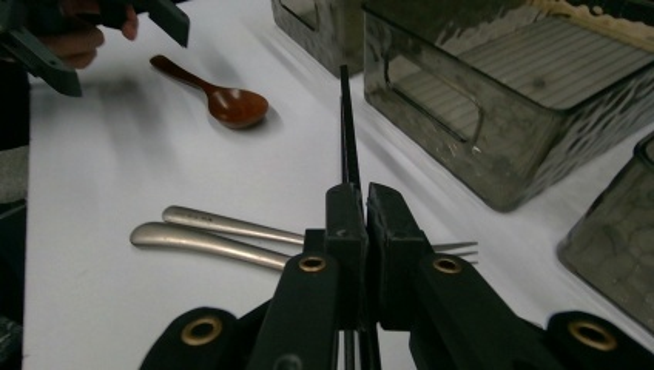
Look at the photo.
Question: Tell me how far into the scene point x=417, y=339 sits, measured from the camera.
Answer: Approximately 7.2 cm.

Question: Distance between point x=449, y=30 and point x=417, y=339 please
Answer: Approximately 28.9 cm.

Question: Depth estimate for point x=352, y=245, please.
Answer: Approximately 7.3 cm.

